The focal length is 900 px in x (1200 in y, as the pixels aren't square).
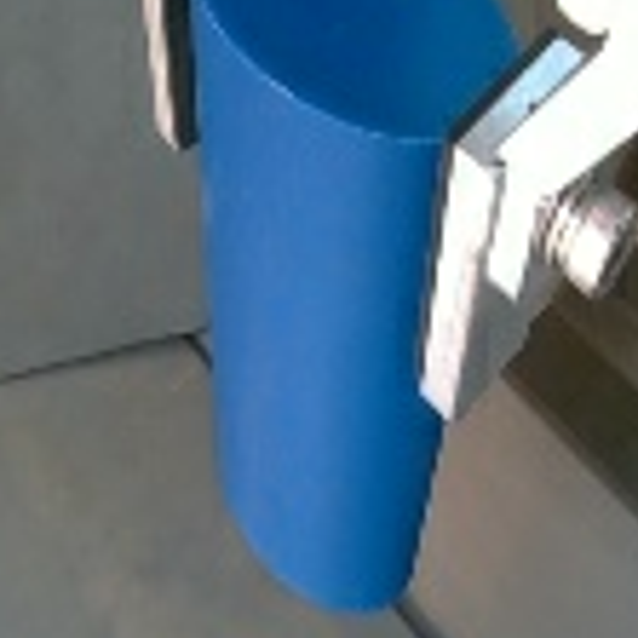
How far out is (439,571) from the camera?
0.479 meters

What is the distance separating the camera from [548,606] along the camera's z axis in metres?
0.447

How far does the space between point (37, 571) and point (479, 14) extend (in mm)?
438

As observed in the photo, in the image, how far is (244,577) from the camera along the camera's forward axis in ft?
1.621

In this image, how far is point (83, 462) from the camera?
1.747 feet

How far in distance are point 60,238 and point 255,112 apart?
1.457ft

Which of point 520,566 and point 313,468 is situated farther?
point 520,566

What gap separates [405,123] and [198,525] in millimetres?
418

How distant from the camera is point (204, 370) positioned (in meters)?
0.560

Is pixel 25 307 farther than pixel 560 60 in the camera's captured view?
Yes

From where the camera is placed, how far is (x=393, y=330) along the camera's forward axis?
134 millimetres

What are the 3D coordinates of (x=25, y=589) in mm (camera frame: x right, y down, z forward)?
(-166, 115, 496)

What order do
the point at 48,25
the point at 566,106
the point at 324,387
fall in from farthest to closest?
the point at 48,25
the point at 324,387
the point at 566,106

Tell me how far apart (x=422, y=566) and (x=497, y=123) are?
0.396 meters

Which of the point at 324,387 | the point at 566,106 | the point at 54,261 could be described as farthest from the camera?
the point at 54,261

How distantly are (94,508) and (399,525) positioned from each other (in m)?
0.385

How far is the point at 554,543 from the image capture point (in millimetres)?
446

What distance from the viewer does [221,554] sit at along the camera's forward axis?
0.501 meters

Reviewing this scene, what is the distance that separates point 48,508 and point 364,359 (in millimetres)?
425

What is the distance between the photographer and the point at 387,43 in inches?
4.81

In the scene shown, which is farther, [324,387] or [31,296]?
[31,296]

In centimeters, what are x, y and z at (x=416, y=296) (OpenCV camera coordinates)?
(1.4, -0.2, 13.0)

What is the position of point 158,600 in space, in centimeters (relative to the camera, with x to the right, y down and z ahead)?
(-8.9, 11.8, 48.9)
